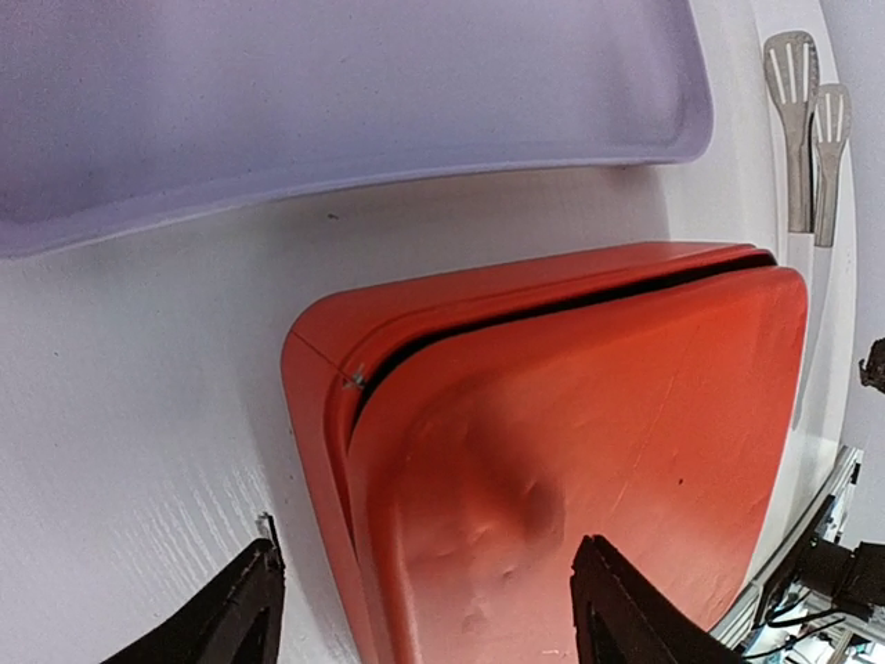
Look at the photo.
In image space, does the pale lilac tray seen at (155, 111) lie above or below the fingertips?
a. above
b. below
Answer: a
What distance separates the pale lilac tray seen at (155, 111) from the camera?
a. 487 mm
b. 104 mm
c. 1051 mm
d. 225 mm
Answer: b
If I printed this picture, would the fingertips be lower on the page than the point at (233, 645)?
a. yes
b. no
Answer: b
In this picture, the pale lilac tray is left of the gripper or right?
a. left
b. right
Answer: a
